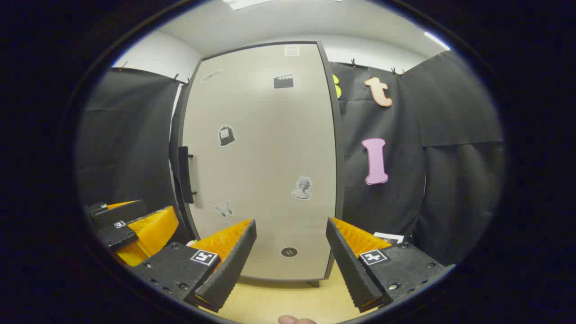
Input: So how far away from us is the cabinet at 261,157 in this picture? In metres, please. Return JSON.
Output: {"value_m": 0.286}
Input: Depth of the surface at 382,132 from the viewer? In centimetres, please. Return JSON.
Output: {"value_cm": 78.7}
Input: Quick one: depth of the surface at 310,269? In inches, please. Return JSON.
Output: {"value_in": 11.4}
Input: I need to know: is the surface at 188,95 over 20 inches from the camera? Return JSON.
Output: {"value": false}
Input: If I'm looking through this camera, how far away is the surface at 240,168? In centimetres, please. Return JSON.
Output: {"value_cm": 29.0}
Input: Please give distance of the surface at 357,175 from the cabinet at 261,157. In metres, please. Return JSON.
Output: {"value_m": 0.709}
